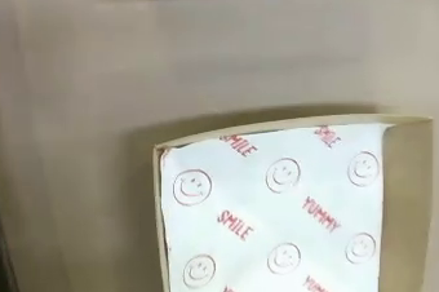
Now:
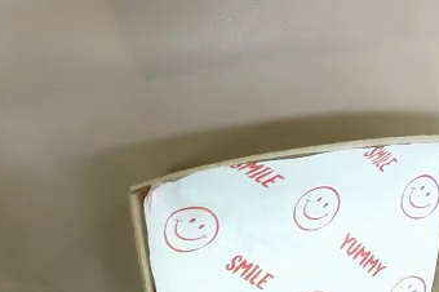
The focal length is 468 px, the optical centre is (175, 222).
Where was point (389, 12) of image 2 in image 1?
[351, 44]
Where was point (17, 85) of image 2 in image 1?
[91, 80]
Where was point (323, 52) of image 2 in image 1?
[304, 71]
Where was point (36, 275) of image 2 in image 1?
[88, 225]
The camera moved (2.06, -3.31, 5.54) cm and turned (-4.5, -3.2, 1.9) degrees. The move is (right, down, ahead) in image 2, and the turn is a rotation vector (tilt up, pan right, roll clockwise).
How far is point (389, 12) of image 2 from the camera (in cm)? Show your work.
Match in image 1: (351, 44)
Lens distortion: too large to triangulate
Depth ≈ 13.5 cm
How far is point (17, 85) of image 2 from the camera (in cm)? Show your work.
Match in image 1: (91, 80)
Lens distortion: too large to triangulate
Depth ≈ 13.4 cm
